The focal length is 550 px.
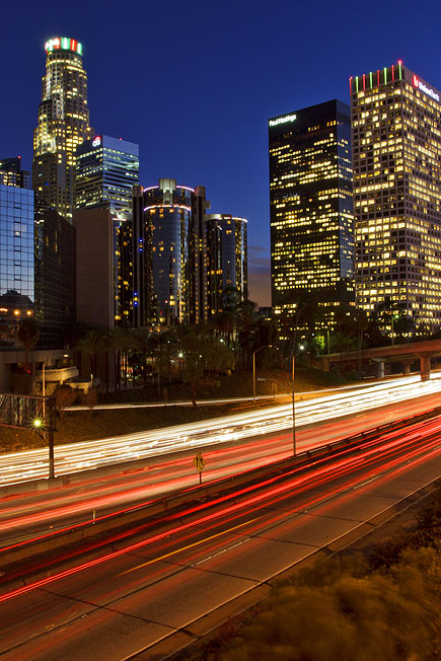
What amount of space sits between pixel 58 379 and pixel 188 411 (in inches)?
1132

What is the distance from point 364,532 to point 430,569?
7785mm

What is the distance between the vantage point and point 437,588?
37.4ft

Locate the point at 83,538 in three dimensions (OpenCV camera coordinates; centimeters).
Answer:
(-470, 718, 1924)

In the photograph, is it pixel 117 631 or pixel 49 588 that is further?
pixel 49 588

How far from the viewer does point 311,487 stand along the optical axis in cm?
2722

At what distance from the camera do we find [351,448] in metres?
37.4

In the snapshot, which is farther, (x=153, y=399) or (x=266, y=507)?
(x=153, y=399)

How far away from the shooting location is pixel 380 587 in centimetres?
1112

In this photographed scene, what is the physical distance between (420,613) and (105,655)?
22.0ft

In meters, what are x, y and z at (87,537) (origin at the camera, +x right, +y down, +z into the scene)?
(-4.57, 7.18, 19.32)

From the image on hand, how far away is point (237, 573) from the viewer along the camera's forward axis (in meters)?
16.5

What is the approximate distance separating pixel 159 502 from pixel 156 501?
778 mm

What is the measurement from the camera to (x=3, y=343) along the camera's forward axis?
80328 millimetres

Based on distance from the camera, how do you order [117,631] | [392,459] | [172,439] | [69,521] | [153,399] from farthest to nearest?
[153,399] > [172,439] > [392,459] > [69,521] > [117,631]

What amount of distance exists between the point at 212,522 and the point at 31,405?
26.1m

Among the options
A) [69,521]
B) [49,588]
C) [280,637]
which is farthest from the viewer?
[69,521]

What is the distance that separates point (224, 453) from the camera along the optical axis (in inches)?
1460

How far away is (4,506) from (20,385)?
171 feet

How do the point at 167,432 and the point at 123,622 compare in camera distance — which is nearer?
the point at 123,622

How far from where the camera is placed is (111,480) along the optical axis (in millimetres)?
30956

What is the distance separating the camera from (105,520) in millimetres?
20758

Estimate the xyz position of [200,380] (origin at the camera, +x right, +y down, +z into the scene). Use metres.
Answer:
(-2.45, 6.19, 67.64)
